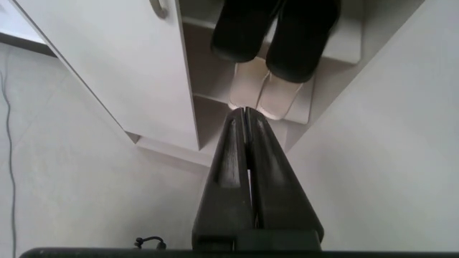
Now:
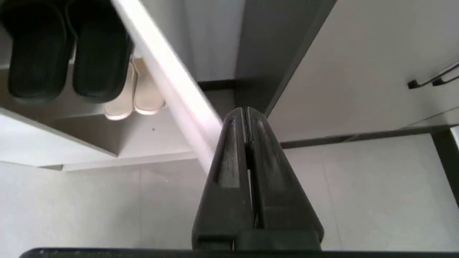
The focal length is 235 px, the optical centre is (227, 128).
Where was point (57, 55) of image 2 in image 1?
[256, 29]
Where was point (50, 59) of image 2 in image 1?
[249, 31]
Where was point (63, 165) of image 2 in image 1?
[140, 138]
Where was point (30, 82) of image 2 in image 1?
[226, 42]
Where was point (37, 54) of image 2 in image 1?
[240, 23]
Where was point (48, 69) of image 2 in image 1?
[245, 38]
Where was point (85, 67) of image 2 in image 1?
[278, 46]
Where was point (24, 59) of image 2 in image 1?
[228, 24]
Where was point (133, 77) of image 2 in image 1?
[265, 78]
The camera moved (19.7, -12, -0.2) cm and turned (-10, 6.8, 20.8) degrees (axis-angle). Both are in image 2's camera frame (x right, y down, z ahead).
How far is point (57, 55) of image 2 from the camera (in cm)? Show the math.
Same point in image 1: (256, 29)
Lens distortion: small
With the camera's turn undone = (256, 29) rotated by (10, -6.8, -20.8) degrees = (181, -22)
Parallax in x = 181 - 57 = 124 px
Pixels from centre = 181 - 227 = -46 px
Depth = (focal length × move right - pixels from centre × move ahead) / parallax = (235 × 19.7 - (-46) × (-0.2)) / 124 = (4629.5 - 9.2) / 124 = 4620.3 / 124 = 37.3 cm
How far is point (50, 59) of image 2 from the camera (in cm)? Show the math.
Same point in image 1: (249, 31)
Lens distortion: small
With the camera's turn undone = (249, 31) rotated by (10, -6.8, -20.8) degrees = (175, -18)
Parallax in x = 175 - 50 = 125 px
Pixels from centre = 175 - 227 = -52 px
Depth = (focal length × move right - pixels from centre × move ahead) / parallax = (235 × 19.7 - (-52) × (-0.2)) / 125 = (4629.5 - 10.4) / 125 = 4619.1 / 125 = 37.0 cm
